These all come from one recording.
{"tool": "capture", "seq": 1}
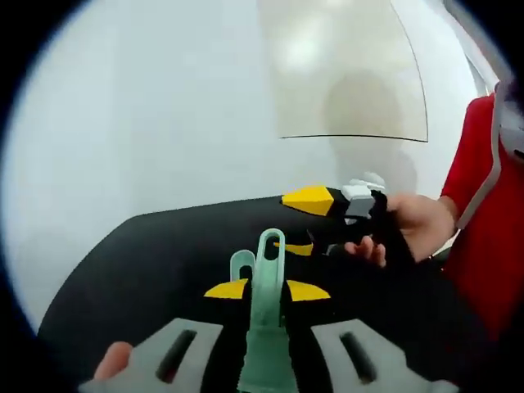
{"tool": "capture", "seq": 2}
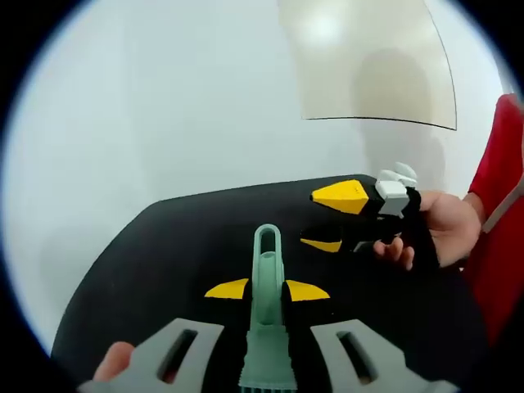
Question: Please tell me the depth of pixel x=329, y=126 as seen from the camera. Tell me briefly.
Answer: Around 36.6 cm.

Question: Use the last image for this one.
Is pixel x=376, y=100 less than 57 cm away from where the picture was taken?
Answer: yes

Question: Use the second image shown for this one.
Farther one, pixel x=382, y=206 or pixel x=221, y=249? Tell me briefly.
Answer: Probably pixel x=221, y=249.

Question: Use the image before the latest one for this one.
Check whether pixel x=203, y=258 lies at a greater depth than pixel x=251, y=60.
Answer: no

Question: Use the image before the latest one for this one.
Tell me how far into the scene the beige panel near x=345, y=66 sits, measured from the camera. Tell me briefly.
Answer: Roughly 33.0 cm.

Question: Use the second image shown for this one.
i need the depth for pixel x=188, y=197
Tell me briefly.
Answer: Close to 47.2 cm.

